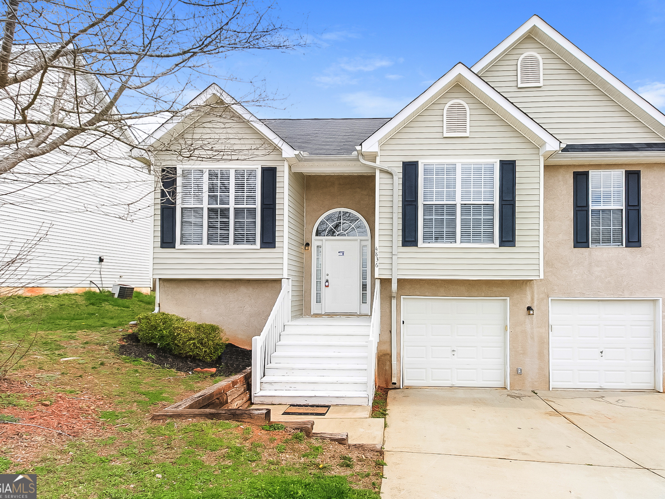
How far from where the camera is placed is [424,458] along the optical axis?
565cm

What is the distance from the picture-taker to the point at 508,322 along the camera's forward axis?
10272 millimetres

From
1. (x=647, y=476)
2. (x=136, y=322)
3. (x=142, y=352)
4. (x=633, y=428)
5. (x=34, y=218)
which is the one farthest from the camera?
(x=34, y=218)

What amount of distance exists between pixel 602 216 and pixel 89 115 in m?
12.3

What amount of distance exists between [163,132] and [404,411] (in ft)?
23.3

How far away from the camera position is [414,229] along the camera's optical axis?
9.68m

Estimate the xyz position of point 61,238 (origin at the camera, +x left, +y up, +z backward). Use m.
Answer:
(8.73, 0.35, -15.86)

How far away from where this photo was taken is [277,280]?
34.5 feet

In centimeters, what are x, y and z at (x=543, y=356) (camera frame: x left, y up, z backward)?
(-442, -224, -1025)

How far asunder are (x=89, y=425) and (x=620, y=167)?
34.6ft

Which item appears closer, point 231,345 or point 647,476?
point 647,476

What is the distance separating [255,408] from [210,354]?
294 centimetres

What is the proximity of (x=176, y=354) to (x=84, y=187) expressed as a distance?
1080 cm

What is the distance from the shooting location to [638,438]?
6.75m

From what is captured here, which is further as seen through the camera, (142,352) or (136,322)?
(136,322)

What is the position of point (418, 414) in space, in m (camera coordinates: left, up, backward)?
(-1.38, -2.65, -7.89)

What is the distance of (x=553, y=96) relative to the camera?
10.8 metres

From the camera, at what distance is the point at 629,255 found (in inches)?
399

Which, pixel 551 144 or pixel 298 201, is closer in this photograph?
pixel 551 144

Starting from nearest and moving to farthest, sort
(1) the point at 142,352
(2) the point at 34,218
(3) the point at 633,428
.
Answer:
(3) the point at 633,428, (1) the point at 142,352, (2) the point at 34,218

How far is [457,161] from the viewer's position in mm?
9632

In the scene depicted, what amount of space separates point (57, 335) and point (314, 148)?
6.50 m

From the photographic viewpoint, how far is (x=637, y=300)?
402 inches
